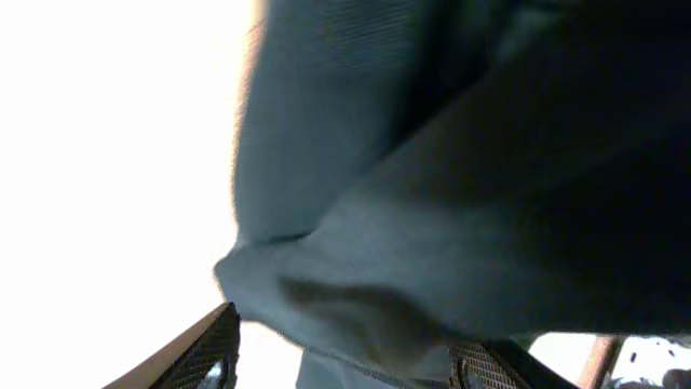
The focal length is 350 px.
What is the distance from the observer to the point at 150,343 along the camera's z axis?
1.428 feet

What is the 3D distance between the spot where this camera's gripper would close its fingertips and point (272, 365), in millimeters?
391

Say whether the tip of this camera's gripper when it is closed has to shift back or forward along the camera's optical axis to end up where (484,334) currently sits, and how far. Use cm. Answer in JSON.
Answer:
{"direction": "back", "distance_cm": 2.0}

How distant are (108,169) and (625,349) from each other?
2.461 ft

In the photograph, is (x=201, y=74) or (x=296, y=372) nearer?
(x=296, y=372)

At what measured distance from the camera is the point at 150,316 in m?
0.45

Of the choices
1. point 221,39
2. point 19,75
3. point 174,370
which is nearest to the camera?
point 174,370

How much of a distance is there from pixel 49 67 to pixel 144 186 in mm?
182

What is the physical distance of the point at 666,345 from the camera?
42.7 centimetres

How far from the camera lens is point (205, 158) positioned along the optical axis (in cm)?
53.3

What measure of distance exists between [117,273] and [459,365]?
0.51 m

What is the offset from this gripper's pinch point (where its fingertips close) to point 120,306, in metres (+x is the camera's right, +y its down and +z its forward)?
(-0.292, 0.110, 0.354)

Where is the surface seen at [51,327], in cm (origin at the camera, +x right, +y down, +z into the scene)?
(-37.2, 16.7, 43.7)

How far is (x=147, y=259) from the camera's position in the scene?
1.550ft

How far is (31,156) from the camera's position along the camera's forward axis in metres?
0.44

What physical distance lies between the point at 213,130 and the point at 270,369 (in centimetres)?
35.9

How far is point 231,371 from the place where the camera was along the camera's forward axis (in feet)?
0.29

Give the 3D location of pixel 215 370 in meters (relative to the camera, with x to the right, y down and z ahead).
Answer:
(-0.030, 0.040, 0.080)

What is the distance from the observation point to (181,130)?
0.55 meters

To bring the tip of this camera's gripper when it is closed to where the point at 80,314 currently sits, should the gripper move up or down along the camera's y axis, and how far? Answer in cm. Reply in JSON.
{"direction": "down", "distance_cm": 12.0}

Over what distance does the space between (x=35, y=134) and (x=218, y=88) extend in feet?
0.83

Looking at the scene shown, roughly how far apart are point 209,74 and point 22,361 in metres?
0.47

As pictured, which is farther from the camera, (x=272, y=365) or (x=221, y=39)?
(x=221, y=39)

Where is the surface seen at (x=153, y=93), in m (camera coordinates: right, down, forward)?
(-0.299, -0.158, 0.540)

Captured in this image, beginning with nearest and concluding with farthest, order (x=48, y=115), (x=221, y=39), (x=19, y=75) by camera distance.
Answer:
(x=19, y=75) → (x=48, y=115) → (x=221, y=39)

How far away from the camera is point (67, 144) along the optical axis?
472 millimetres

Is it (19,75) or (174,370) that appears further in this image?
(19,75)
